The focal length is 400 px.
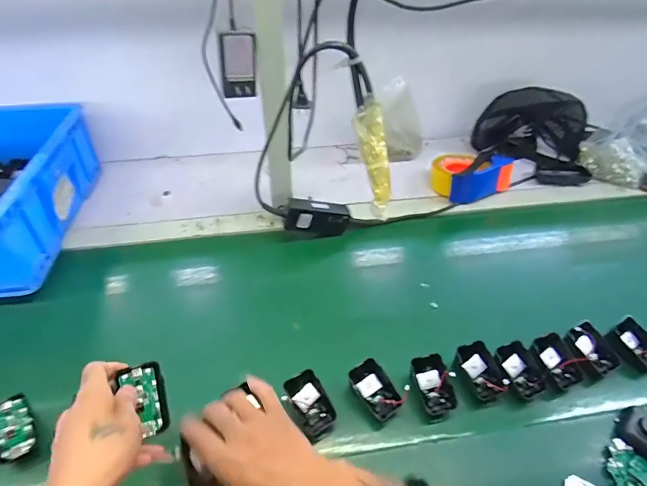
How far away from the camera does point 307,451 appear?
0.366 m

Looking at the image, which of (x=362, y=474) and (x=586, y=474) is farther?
(x=586, y=474)

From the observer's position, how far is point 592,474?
1.489 ft

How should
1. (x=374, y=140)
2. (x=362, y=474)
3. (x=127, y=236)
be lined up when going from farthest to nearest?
(x=127, y=236)
(x=362, y=474)
(x=374, y=140)

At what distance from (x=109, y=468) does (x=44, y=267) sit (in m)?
0.465

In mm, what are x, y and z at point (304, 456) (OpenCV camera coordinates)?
(-17, 191, 360)

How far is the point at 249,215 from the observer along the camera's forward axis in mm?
765

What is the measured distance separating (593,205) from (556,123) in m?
0.230

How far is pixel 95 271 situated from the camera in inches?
35.37

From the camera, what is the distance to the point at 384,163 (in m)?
0.251

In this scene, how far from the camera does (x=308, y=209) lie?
68.5 cm

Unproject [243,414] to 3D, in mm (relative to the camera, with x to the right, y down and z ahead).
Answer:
(-79, 168, 396)

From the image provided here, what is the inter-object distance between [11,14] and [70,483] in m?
1.067

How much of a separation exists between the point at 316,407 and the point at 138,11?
37.66 inches

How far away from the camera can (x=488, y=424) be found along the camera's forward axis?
1.606 feet

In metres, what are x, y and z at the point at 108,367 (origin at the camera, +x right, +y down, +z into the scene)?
(-0.207, 0.119, 0.386)

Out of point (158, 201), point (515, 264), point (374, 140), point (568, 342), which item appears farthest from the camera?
point (515, 264)

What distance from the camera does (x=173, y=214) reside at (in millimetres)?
783

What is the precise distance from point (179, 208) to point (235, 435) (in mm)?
529

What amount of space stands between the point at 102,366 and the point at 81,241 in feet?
1.320

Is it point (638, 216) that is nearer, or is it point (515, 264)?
point (638, 216)

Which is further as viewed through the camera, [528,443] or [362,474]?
[528,443]

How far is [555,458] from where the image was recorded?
0.465 meters
